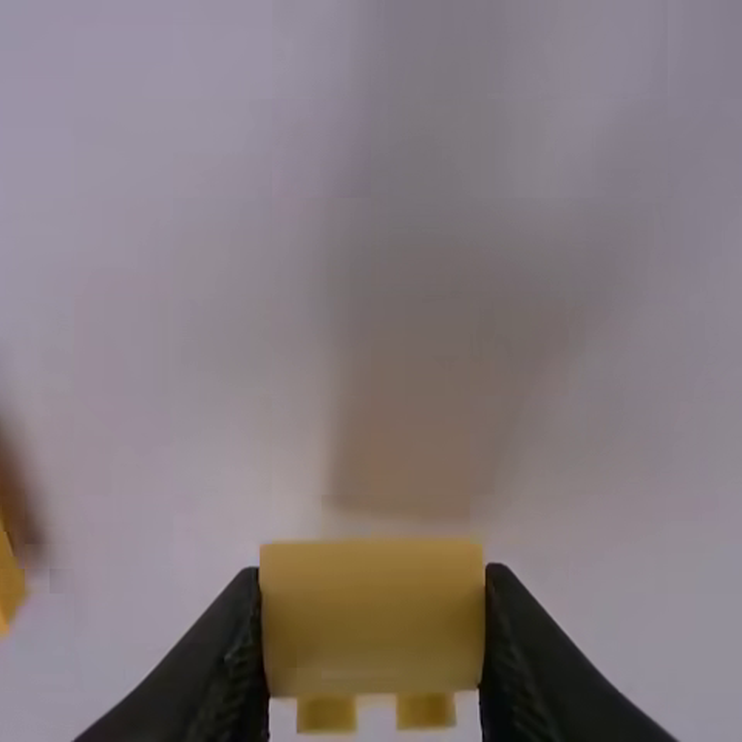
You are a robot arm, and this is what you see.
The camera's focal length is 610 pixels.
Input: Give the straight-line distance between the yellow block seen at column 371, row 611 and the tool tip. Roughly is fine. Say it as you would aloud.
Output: Eleven millimetres.
